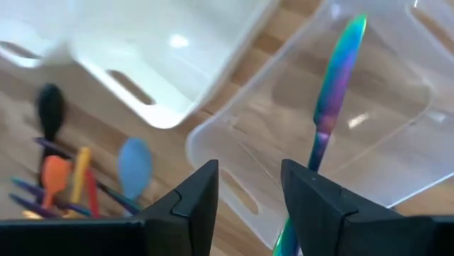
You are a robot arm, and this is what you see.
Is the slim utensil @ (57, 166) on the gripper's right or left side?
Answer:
left
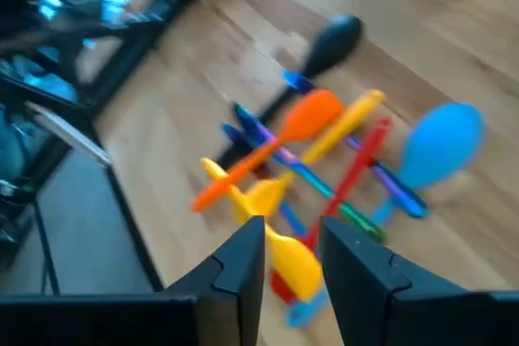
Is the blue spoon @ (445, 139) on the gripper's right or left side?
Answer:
right
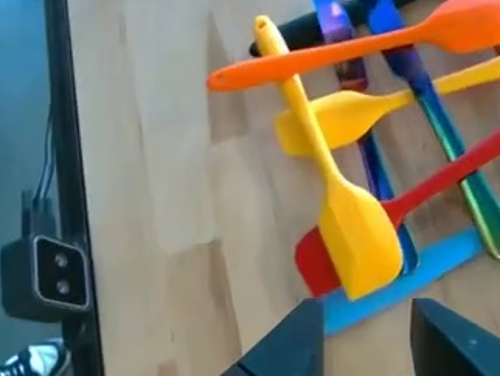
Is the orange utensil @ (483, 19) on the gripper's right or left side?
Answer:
right
